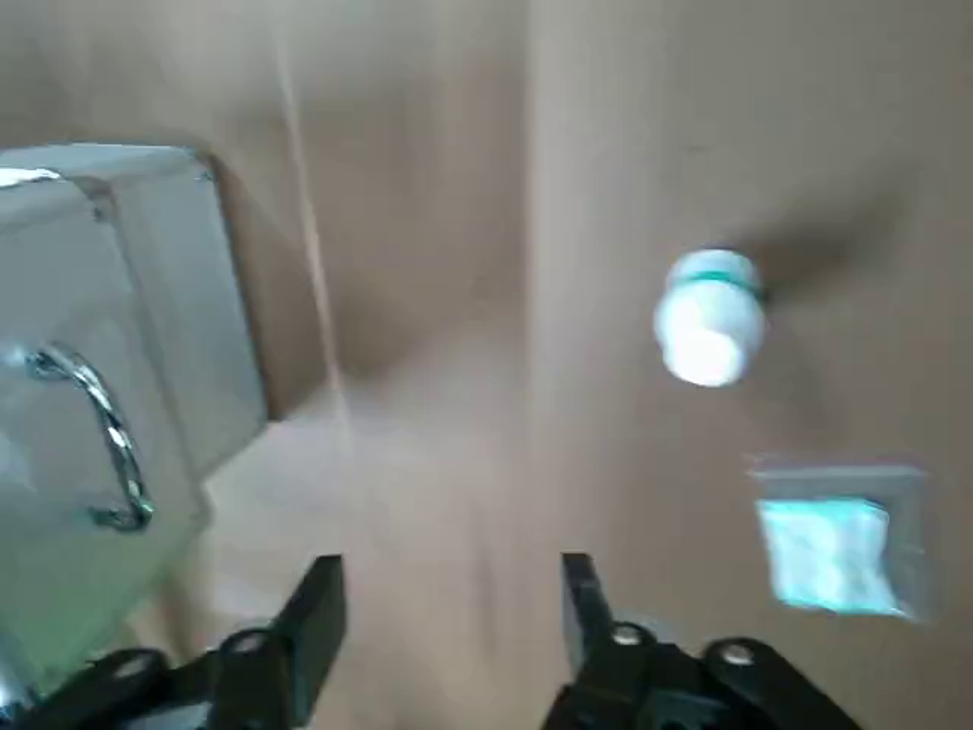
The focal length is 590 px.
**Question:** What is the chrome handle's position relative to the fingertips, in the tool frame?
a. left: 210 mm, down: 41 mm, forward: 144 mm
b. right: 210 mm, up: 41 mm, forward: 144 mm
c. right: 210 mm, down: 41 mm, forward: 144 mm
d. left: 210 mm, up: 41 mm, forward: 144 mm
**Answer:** d

